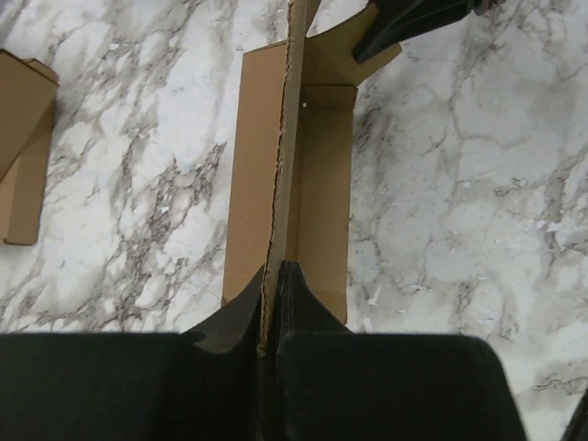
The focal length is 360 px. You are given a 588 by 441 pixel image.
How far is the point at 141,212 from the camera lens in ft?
1.213

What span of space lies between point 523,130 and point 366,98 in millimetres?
143

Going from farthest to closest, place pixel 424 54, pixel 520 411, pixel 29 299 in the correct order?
pixel 29 299 → pixel 424 54 → pixel 520 411

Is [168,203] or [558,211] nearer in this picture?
[558,211]

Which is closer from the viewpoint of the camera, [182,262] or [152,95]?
[182,262]

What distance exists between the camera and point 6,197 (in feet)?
1.187

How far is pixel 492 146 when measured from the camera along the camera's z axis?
0.320 metres

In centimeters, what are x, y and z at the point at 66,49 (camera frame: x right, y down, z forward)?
(-27.1, -20.6, 41.7)

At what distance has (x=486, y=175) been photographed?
31.7 cm

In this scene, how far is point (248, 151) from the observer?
214mm

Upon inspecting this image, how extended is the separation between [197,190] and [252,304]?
286 millimetres

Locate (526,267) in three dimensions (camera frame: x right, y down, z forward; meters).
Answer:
(0.194, 0.036, 0.302)

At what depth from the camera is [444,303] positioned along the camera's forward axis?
0.309 meters

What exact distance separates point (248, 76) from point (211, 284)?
20.0 cm

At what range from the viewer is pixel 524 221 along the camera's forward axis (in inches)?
12.08

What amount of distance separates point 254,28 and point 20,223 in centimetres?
31.8

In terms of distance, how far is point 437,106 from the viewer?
333 mm

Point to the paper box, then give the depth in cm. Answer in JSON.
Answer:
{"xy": [322, 184], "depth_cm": 31.9}
